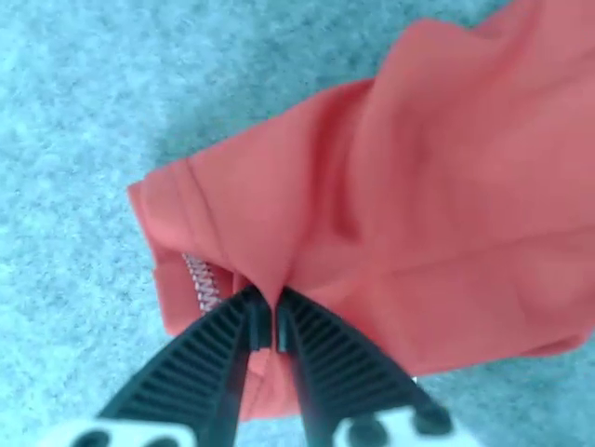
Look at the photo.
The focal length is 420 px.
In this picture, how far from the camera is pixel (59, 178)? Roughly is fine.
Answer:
8in.
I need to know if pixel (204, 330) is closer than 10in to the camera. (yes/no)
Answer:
Yes.
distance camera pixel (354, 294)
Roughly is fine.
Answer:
6in.
